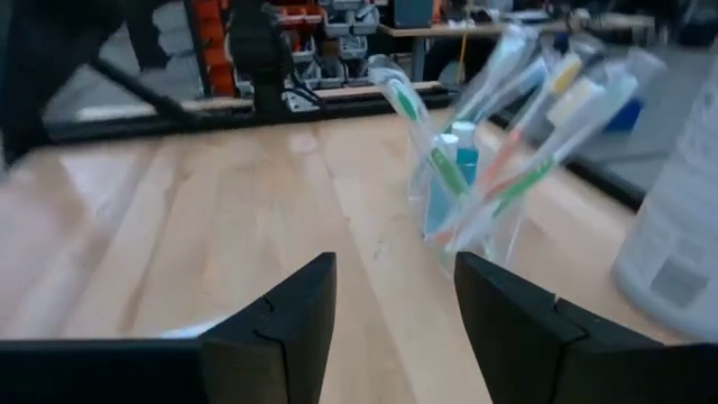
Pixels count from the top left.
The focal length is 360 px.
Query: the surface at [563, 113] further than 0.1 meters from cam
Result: yes
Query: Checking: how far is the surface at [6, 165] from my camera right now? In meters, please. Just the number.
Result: 0.496
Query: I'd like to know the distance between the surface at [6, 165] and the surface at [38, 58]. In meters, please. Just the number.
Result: 0.475
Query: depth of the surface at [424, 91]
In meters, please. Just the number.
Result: 0.703
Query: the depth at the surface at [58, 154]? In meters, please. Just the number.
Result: 0.542
